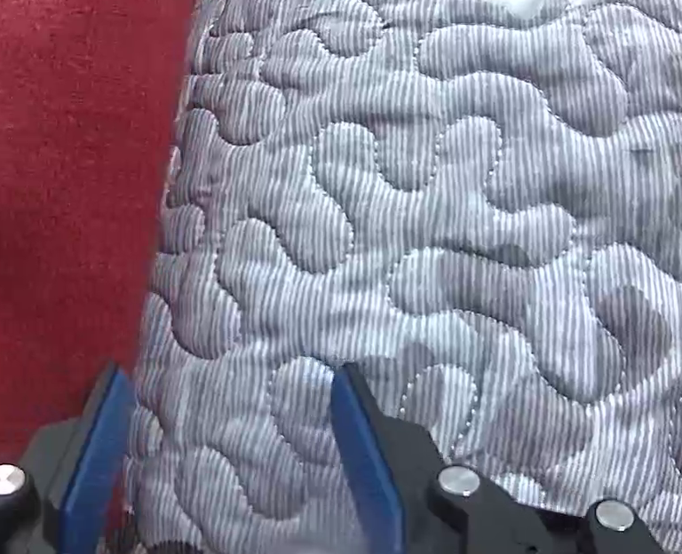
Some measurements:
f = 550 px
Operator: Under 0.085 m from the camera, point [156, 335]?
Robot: No
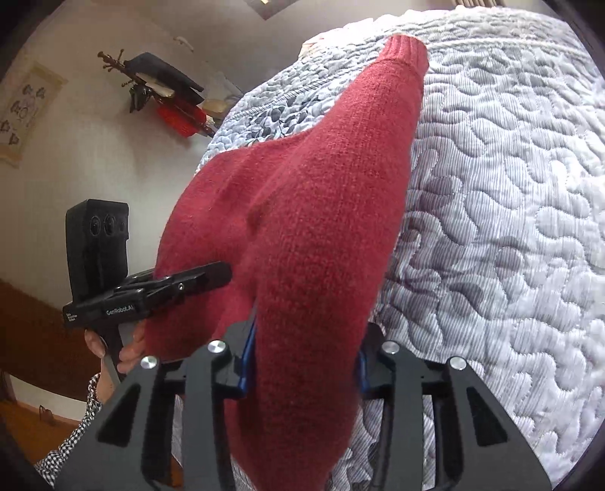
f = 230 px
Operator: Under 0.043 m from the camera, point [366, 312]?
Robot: No
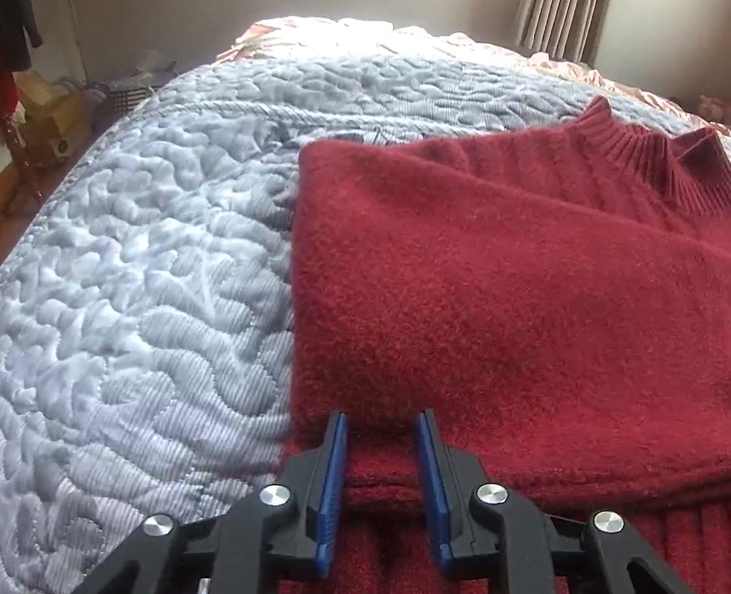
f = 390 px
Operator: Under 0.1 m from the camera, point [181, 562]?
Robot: Yes
